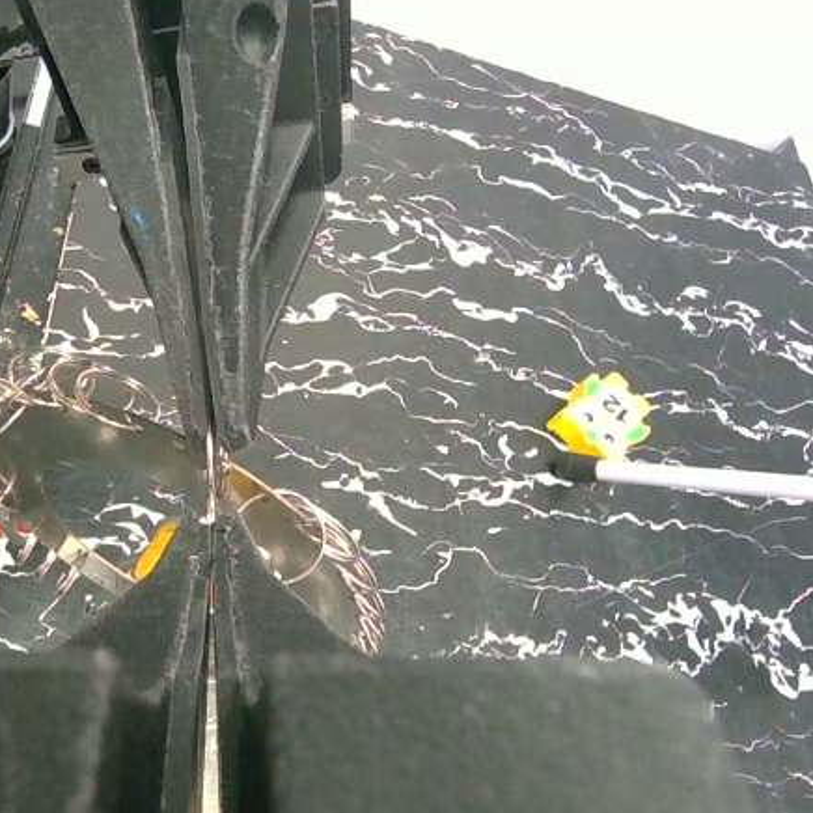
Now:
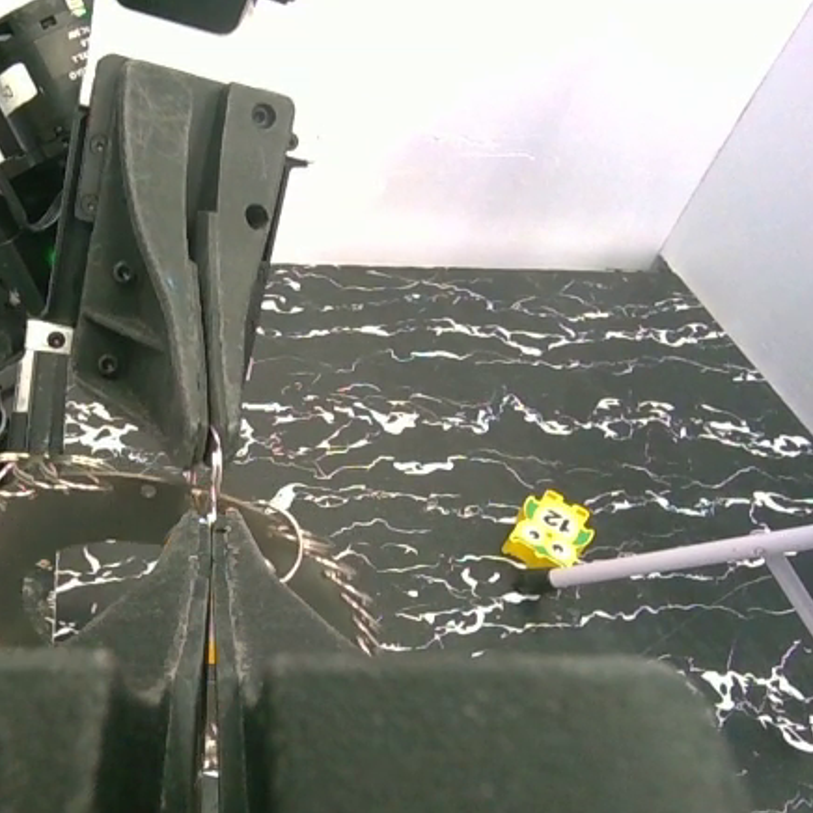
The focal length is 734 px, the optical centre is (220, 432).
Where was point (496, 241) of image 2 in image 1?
[624, 70]
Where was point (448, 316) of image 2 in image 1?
[550, 144]
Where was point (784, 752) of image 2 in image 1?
[767, 692]
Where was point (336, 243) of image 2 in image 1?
[443, 19]
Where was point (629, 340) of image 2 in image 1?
[735, 227]
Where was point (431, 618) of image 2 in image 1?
[456, 480]
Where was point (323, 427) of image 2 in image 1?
[384, 237]
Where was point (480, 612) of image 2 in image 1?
[508, 486]
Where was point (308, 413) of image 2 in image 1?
[371, 215]
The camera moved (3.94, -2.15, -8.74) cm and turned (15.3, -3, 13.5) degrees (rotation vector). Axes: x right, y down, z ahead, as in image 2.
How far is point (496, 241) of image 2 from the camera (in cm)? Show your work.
Match in image 1: (624, 70)
Lens distortion: small
Without the rotation = (624, 70) rotated by (-15.3, 3, -13.5) degrees = (563, 203)
Parallax in x = 563 - 496 = 67 px
Pixels from centre = 563 - 220 = 343 px
Depth = (focal length · move right - pixels from centre · move ahead) / parallax = (734 · 3.94 - 343 · (-8.74)) / 67 = (2891.96 - (-2997.82)) / 67 = 5889.78 / 67 = 87.9 cm
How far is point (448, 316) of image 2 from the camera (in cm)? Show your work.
Match in image 1: (550, 144)
Lens distortion: small
Without the rotation = (550, 144) rotated by (-15.3, 3, -13.5) degrees = (519, 280)
Parallax in x = 519 - 448 = 71 px
Pixels from centre = 519 - 220 = 299 px
Depth = (focal length · move right - pixels from centre · move ahead) / parallax = (734 · 3.94 - 299 · (-8.74)) / 71 = (2891.96 - (-2613.26)) / 71 = 5505.22 / 71 = 77.5 cm
